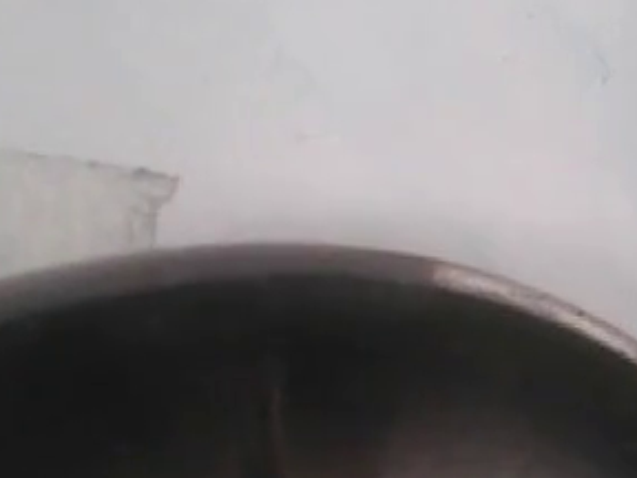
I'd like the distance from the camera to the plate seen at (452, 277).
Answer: I'd estimate 145 millimeters.
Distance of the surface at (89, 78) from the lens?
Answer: That's 121 millimeters.
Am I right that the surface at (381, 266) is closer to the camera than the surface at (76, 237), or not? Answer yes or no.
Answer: no
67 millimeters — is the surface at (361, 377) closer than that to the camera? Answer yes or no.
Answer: no
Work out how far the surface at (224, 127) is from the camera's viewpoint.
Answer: Its depth is about 131 millimeters.
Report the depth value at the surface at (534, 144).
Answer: 163 millimeters.
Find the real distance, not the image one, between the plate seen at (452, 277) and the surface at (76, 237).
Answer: Around 52 millimeters.
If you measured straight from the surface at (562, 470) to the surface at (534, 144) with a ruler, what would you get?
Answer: About 49 millimeters, straight-line.
